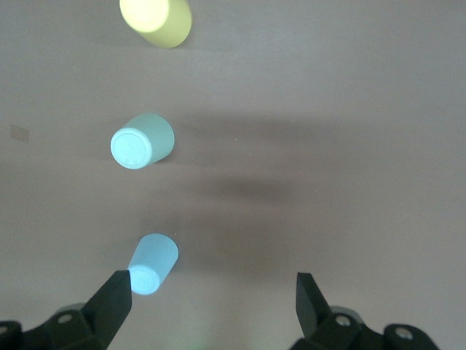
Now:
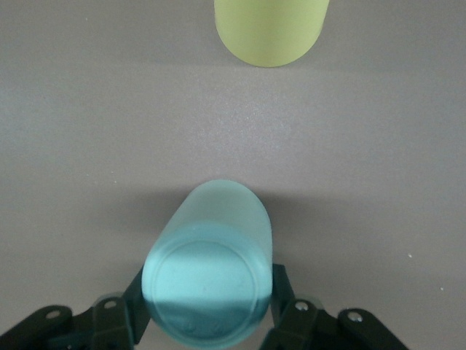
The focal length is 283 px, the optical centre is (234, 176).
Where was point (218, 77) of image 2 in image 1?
[143, 53]
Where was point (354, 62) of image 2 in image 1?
[207, 45]
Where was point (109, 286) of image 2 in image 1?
[104, 153]
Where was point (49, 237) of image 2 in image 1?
[73, 132]
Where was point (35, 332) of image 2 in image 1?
on the gripper
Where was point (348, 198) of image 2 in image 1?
[207, 113]
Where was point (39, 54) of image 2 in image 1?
[53, 39]
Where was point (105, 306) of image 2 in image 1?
on the gripper
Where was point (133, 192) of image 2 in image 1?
[109, 110]
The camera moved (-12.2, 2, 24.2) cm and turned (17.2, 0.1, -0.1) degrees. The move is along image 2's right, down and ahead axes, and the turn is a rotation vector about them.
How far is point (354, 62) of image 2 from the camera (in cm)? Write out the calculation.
In image 1: (207, 45)
Lens distortion: small
Corrected for the turn = (207, 45) rotated by (-17.2, -0.1, 0.1) degrees = (209, 138)
Shift in x = 209 - 354 = -145 px
Pixels from centre = 209 - 234 = -25 px
Depth = (focal length · move right - pixels from centre · move ahead) / shift = (283 · (-12.2) - (-25) · 24.2) / (-145) = (-3452.6 - (-605)) / (-145) = -2847.6 / (-145) = 19.6 cm
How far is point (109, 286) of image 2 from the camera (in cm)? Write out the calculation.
In image 1: (104, 153)
Lens distortion: small
Corrected for the turn = (104, 153) rotated by (-17.2, -0.1, 0.1) degrees = (101, 239)
Shift in y = 239 - 286 = -47 px
Pixels from centre = 239 - 176 = 63 px
Depth = (focal length · move down - pixels from centre · move ahead) / shift = (283 · 2 - 63 · 24.2) / (-47) = (566 - 1524.6) / (-47) = -958.6 / (-47) = 20.4 cm
